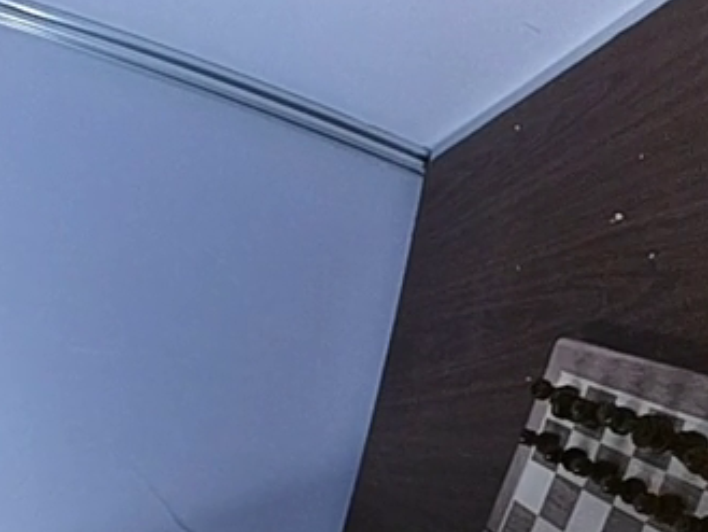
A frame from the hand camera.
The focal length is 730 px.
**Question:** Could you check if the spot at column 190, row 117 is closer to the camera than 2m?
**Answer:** Yes.

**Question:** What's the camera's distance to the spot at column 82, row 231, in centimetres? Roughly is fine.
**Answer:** That's 77cm.

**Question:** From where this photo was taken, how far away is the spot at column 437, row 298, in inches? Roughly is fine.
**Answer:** It's 30in away.

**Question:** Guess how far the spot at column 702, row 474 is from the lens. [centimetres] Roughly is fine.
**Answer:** Maybe 31cm.

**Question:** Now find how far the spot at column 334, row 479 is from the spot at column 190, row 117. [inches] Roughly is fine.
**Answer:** It's about 18in.

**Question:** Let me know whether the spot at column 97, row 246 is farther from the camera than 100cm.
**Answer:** No.

